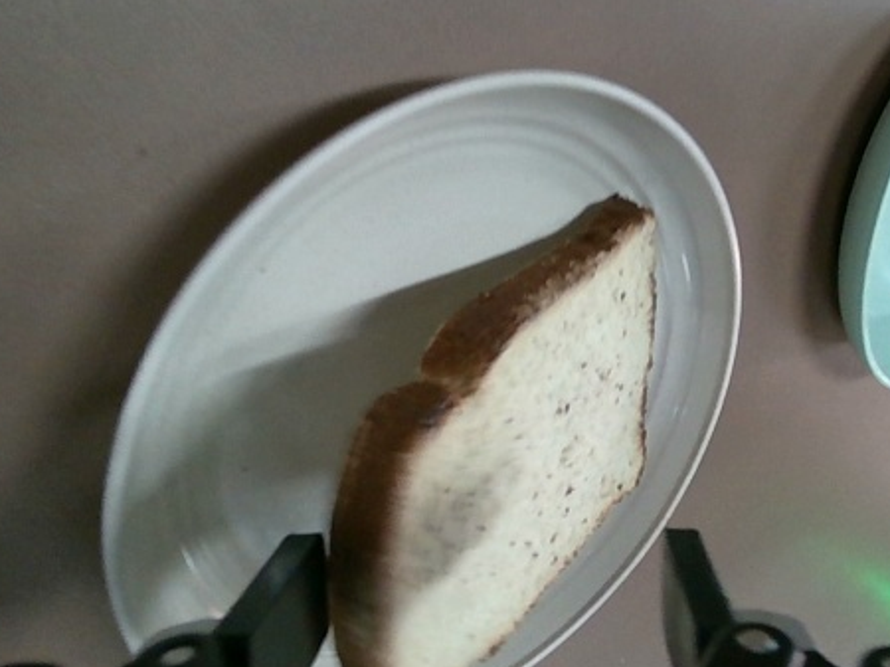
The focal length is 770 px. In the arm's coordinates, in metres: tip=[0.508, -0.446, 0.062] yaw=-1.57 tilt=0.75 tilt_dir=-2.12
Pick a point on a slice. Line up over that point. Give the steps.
Slice: at (503, 474)
Going straight down, the gripper lands at: (470, 535)
Error right in the picture ≈ 0.013 m
Error up in the picture ≈ 0.008 m
Picture right, in the arm's axes = (cos(yaw), sin(yaw)) = (cos(-1.57), sin(-1.57)) = (0.001, -1.000)
Picture up, in the arm's axes = (-sin(yaw), cos(yaw)) = (1.000, 0.001)
Move = error right × picture right + error up × picture up = 0.013 × (0.001, -1.000) + 0.008 × (1.000, 0.001) = (0.008, -0.013) m
Goal = tip + move = (0.508, -0.446) + (0.008, -0.013) = (0.516, -0.459) m
Length of the move = √(0.008² + (-0.013)²) = 0.015 m
Lined up already (within 0.02 m)? 0.015 < 0.02, so yes
